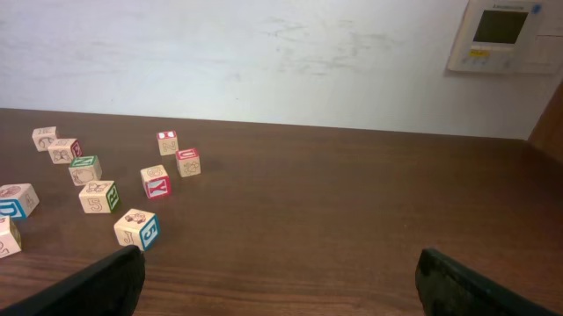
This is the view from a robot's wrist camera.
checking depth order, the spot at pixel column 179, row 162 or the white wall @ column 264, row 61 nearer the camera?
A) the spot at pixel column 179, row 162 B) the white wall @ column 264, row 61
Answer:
A
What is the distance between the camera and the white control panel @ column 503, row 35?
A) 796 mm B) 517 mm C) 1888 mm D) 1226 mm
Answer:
B
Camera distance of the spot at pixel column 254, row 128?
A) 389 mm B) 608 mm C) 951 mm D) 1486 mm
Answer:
B
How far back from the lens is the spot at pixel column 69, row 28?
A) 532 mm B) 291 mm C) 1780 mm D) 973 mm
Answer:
A
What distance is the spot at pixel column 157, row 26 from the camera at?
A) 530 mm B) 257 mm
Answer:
A
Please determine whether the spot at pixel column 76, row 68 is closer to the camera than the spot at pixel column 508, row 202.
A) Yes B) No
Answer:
B
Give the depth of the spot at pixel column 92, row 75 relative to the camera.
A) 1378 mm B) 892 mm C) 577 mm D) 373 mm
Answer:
C
